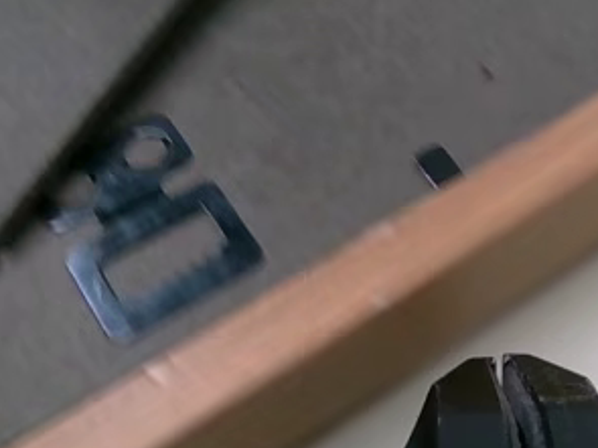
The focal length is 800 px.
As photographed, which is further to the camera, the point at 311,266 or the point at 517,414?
the point at 311,266

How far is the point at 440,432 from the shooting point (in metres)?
0.071

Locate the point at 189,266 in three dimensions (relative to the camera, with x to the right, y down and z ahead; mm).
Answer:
(-15, 6, 116)

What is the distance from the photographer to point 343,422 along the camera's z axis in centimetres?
11.4

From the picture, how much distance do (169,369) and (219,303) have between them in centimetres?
1.4

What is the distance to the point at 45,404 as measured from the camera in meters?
0.106

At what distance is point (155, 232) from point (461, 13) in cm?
6.3

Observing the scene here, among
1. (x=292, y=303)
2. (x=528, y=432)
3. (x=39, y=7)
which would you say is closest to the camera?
(x=528, y=432)

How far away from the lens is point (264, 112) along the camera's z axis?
5.17 inches

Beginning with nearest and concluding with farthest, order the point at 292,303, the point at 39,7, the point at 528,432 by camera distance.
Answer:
the point at 528,432 < the point at 292,303 < the point at 39,7

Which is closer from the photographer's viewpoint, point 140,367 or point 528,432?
point 528,432

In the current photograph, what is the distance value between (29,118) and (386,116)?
5.6 cm

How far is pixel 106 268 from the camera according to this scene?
0.387 ft

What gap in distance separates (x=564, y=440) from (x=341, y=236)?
0.054m

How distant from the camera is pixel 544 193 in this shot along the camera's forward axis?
10.8cm

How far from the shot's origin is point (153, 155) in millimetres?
129

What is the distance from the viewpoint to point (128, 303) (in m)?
0.114

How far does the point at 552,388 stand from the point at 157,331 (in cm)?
5.6

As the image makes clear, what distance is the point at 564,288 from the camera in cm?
12.2

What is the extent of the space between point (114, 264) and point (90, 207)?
0.012 meters

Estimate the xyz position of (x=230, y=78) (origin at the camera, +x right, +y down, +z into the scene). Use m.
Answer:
(-0.011, -0.023, 0.136)

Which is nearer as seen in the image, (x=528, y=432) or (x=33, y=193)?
(x=528, y=432)

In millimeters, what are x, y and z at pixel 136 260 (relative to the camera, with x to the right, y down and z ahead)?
(-23, 5, 118)
